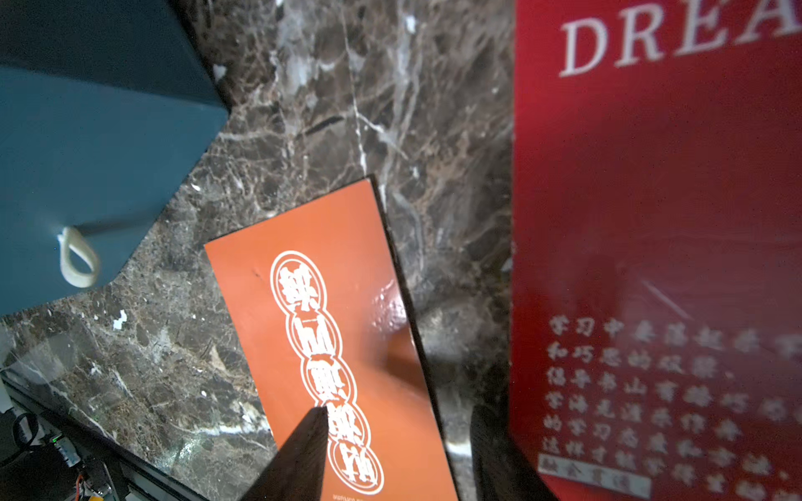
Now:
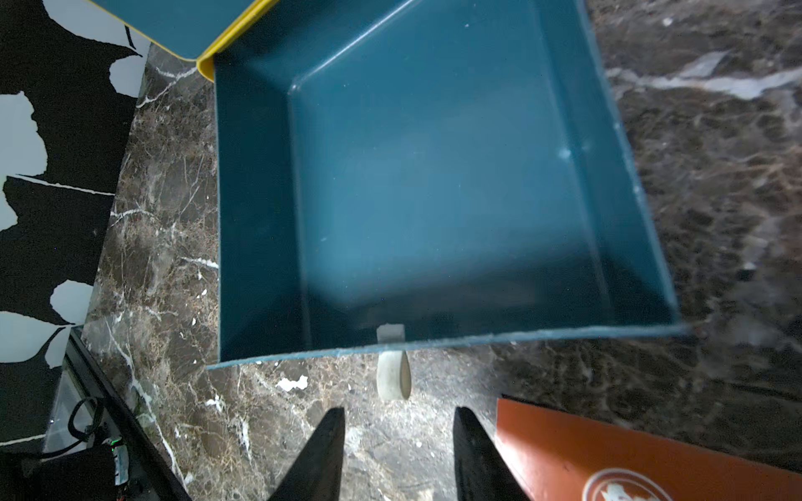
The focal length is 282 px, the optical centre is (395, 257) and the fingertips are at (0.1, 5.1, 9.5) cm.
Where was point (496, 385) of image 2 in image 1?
[205, 235]
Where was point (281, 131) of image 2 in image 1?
out of view
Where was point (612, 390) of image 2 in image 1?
[257, 190]
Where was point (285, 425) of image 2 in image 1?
[133, 356]
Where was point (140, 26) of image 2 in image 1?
out of view
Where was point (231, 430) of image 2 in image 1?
[113, 383]
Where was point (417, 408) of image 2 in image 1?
[181, 288]
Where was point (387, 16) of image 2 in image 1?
out of view
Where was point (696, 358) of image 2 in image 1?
[283, 122]
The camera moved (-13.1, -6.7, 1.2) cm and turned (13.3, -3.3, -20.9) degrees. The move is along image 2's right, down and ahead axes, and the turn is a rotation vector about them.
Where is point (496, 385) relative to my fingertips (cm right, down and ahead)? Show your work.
Same point in image 1: (205, 235)
Lens distortion: small
Without the rotation = (205, 235) rotated by (-13.3, 3.3, 20.9) degrees = (238, 238)
Parallax in x = 238 - 496 = -258 px
Pixels from centre = 238 - 395 = -157 px
Depth = (focal length × move right - pixels from centre × move ahead) / parallax = (282 × (-13.1) - (-157) × 1.2) / (-258) = (-3694.2 - (-188.4)) / (-258) = -3505.8 / (-258) = 13.6 cm
Right of the camera ≈ 4.9 cm
Down from the camera ≈ 5.8 cm
Offset = (right, down, depth) - fingertips = (4.9, 5.8, 13.6) - (0.1, 5.1, 9.5) = (4.8, 0.7, 4.1) cm
Between the fingers? no
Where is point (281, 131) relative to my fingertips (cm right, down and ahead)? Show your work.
Same point in image 1: out of view, so can't triangulate
Estimated depth ≈ 20.7 cm
Right of the camera ≈ -8.4 cm
Down from the camera ≈ -8.7 cm
Offset = (right, down, depth) - fingertips = (-8.4, -8.7, 20.7) - (0.1, 5.1, 9.5) = (-8.5, -13.8, 11.2) cm
Between the fingers? no
